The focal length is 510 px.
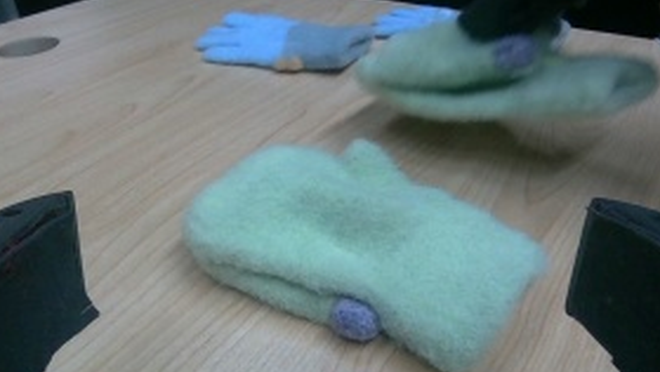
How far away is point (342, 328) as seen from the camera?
15.5 cm

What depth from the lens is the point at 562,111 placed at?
0.728 feet

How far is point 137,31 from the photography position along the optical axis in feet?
1.377

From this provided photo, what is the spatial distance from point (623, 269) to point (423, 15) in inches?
14.12

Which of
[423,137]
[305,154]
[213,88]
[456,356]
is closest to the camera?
[456,356]

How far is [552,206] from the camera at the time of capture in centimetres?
22.1

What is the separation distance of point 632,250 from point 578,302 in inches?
0.62

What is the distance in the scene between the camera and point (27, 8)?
1482 millimetres

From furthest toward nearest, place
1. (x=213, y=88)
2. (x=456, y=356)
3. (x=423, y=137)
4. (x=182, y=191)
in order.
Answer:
(x=213, y=88) > (x=423, y=137) > (x=182, y=191) > (x=456, y=356)

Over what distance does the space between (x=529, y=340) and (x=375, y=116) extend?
0.155m

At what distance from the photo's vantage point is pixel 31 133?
10.71 inches

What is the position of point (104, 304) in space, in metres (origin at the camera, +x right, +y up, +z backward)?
(-0.078, -0.041, -0.169)

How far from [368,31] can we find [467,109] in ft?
0.474

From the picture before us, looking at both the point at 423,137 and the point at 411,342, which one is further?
the point at 423,137

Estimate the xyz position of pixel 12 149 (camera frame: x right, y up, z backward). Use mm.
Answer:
(-169, 20, -257)

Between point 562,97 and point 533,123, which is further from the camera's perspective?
point 533,123

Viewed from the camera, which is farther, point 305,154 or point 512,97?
point 512,97

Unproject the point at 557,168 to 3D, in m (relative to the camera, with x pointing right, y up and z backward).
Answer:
(0.103, 0.008, -0.245)

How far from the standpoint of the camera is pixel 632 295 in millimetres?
82

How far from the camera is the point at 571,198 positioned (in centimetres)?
22.5

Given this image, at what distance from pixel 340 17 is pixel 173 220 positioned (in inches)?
11.42

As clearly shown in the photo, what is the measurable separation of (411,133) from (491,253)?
116 mm

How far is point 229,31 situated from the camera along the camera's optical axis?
388 mm
